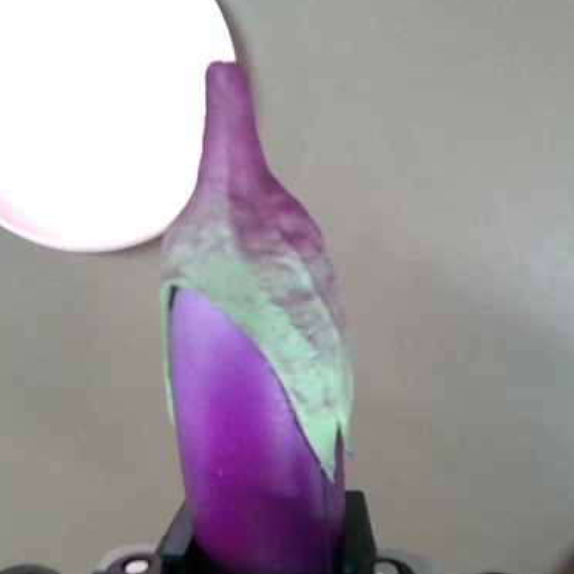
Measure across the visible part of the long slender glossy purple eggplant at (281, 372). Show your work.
Actual span ≈ 3.4 cm
Edge pixels: (167, 379), (348, 368)
Span in the image = sqrt((348 - 167)^2 + (379 - 368)^2) = 181 px
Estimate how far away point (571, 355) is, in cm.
42.5
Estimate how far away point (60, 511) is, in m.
0.45
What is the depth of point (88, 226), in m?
0.39
